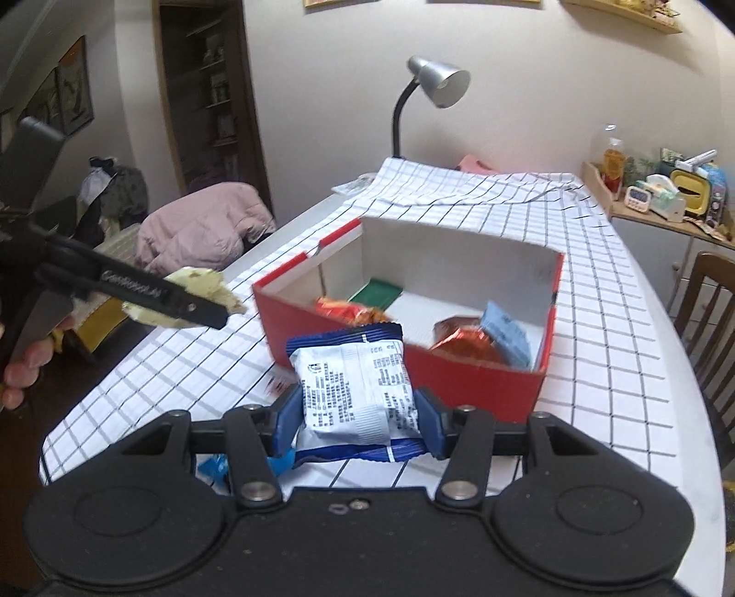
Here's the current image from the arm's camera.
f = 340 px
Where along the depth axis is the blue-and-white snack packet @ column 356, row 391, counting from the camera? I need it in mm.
The depth is 140 millimetres.
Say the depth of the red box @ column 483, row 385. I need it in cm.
It's 23.1 centimetres away.
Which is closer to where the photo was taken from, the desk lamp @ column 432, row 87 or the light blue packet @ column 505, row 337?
Pretty sure it's the light blue packet.
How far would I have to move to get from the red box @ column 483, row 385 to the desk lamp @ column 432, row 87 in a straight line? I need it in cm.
It's about 83.8 centimetres.
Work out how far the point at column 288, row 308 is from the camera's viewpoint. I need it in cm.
Looks like 30.9 centimetres.
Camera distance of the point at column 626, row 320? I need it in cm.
That's 39.3 centimetres.
